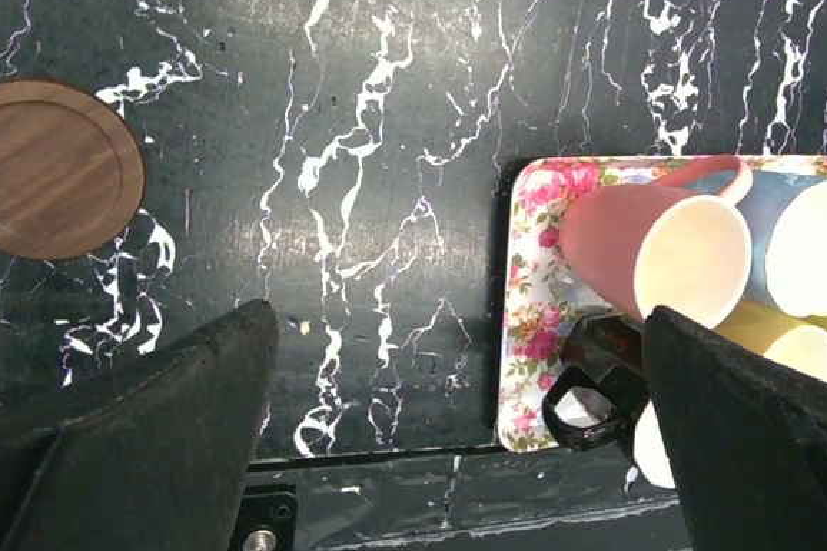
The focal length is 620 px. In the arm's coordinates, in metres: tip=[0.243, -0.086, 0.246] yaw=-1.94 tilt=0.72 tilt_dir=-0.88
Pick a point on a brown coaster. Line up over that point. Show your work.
Brown coaster: at (39, 173)
Spot straight below the gripper: (306, 171)
Gap right in the picture ~ -0.130 m
Gap up in the picture ~ 0.007 m
Picture right, in the arm's axes = (cos(yaw), sin(yaw)) = (cos(-1.94), sin(-1.94)) = (-0.361, -0.933)
Picture up, in the arm's axes = (-sin(yaw), cos(yaw)) = (0.933, -0.361)
Move = gap right * picture right + gap up * picture up = -0.130 * (-0.361, -0.933) + 0.007 * (0.933, -0.361) = (0.053, 0.119) m
Target = tip + move = (0.243, -0.086) + (0.053, 0.119) = (0.296, 0.033) m
Length of the move = sqrt(0.053**2 + 0.119**2) = 0.130 m
Lined up to begin with (within 0.02 m)? 0.130 >= 0.02, so no
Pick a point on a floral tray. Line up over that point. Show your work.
Floral tray: at (548, 296)
Spot straight below the gripper: (306, 171)
Gap right in the picture ~ 0.160 m
Gap up in the picture ~ -0.099 m
Picture right, in the arm's axes = (cos(yaw), sin(yaw)) = (cos(-1.94), sin(-1.94)) = (-0.361, -0.933)
Picture up, in the arm's axes = (-sin(yaw), cos(yaw)) = (0.933, -0.361)
Move = gap right * picture right + gap up * picture up = 0.160 * (-0.361, -0.933) + (-0.099) * (0.933, -0.361) = (-0.150, -0.114) m
Target = tip + move = (0.243, -0.086) + (-0.150, -0.114) = (0.093, -0.200) m
Length of the move = sqrt((-0.150)**2 + (-0.114)**2) = 0.188 m
Lined up to begin with (within 0.02 m)? 0.188 >= 0.02, so no
